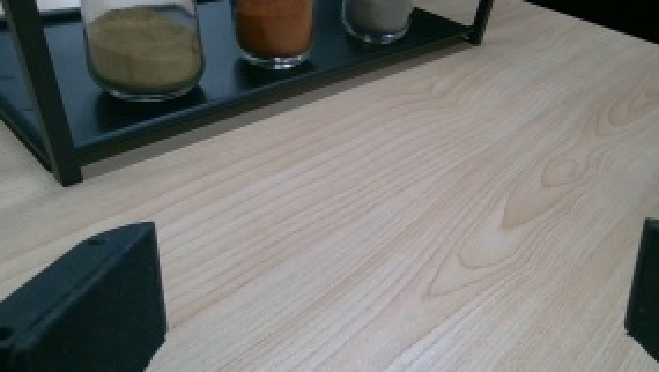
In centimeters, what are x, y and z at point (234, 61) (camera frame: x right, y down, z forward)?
(-6.9, -9.1, 37.2)

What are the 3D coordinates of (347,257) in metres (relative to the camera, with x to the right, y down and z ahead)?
(0.009, 0.033, 0.229)

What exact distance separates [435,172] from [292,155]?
0.086 m

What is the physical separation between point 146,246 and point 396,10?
378mm

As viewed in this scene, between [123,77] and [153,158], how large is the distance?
2.06 inches

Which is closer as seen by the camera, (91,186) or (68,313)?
(68,313)

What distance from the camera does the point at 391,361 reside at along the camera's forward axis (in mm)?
184

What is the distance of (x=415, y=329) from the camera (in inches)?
7.83

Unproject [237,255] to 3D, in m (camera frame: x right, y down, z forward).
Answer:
(-0.041, 0.031, 0.222)

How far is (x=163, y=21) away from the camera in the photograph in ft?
0.926

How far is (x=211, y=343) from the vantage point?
18.2cm

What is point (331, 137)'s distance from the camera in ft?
1.045

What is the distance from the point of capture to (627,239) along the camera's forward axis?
0.265 m

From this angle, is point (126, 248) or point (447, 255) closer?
point (126, 248)

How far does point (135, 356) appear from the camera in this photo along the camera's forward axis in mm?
82

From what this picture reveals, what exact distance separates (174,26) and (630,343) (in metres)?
0.277

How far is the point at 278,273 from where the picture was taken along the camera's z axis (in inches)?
8.48

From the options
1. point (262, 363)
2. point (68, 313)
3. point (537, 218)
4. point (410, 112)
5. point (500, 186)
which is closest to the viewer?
point (68, 313)

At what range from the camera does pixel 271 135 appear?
0.313 m

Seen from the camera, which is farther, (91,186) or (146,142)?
(146,142)

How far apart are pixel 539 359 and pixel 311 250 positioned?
0.106 meters

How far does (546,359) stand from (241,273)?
0.129 m

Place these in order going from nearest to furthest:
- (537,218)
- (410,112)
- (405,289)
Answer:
1. (405,289)
2. (537,218)
3. (410,112)
